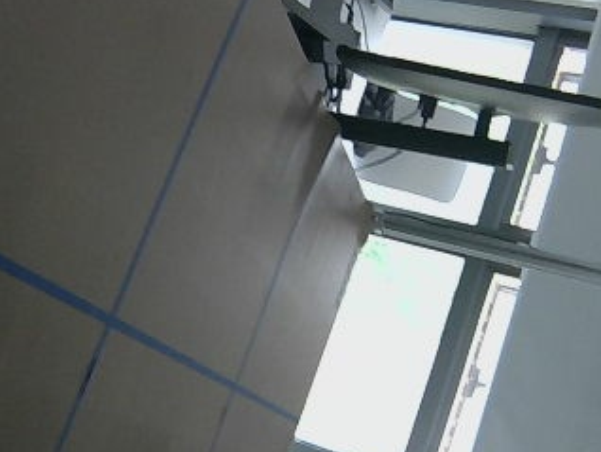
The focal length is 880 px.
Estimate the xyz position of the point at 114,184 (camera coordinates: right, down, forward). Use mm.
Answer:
(-160, -36, 745)

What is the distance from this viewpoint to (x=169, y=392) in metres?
0.91

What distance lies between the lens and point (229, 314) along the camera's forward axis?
3.425 feet

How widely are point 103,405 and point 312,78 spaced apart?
0.52 meters

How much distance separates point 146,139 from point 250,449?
56.6cm

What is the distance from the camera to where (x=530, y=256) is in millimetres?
1630

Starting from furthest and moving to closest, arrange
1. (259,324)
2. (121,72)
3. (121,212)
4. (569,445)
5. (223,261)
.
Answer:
(569,445), (259,324), (223,261), (121,212), (121,72)

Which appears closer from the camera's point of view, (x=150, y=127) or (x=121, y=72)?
(x=121, y=72)

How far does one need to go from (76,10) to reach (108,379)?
13.24 inches

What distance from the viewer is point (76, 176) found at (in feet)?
2.25

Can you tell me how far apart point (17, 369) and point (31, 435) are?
0.08 meters

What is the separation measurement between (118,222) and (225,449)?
0.44 meters

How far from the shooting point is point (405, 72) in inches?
41.80

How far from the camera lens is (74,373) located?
29.58 inches

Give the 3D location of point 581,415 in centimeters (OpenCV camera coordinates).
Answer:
(64.0, 43.4, 206.7)

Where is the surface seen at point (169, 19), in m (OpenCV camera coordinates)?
(-0.115, -0.180, 0.763)

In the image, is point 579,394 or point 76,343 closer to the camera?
point 76,343

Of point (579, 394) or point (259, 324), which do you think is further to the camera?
point (579, 394)

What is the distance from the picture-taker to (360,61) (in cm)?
119.1

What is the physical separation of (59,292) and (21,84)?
17.7 centimetres

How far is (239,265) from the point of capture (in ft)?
3.39

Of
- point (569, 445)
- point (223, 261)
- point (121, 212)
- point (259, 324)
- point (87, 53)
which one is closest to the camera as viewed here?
point (87, 53)

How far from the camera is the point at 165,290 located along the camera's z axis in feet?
2.87
